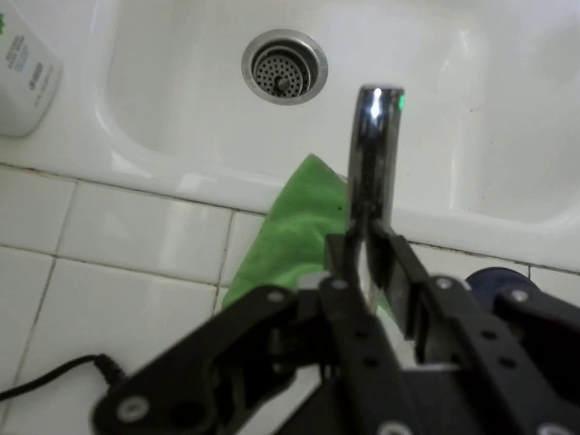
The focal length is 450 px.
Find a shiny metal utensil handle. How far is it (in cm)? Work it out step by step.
Pixel: (380, 98)
Edges: (347, 195), (391, 200)
Size in pixels = sqrt((391 - 347)**2 + (200 - 195)**2) = 44 px
Physical size ~ 1.7 cm
Distance from the camera = focal length * physical size / size in pixels = 450 * 1.7 / 44 = 17.4 cm
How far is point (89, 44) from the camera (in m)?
0.360
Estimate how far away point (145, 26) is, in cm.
45.3
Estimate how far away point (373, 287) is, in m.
0.178
